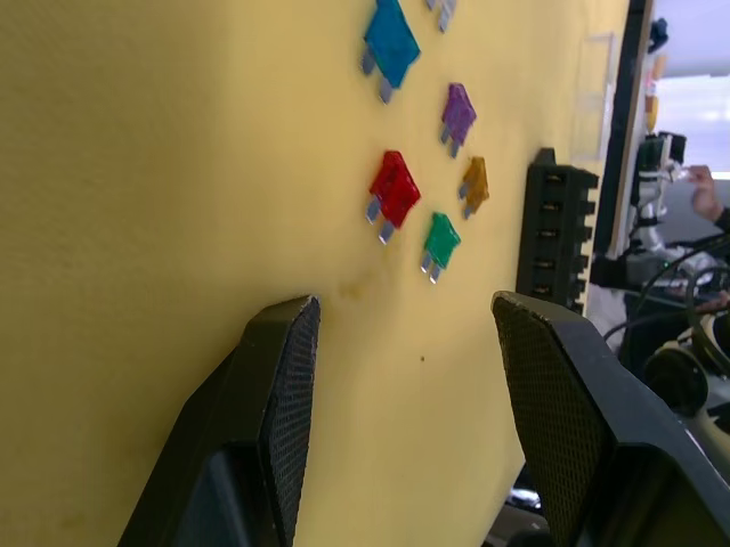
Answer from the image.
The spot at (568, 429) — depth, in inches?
2.5
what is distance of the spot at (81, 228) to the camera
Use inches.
2.4
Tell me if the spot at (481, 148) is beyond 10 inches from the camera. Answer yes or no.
No
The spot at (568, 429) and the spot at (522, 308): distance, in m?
0.024
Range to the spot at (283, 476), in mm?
65
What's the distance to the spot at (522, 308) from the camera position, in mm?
82
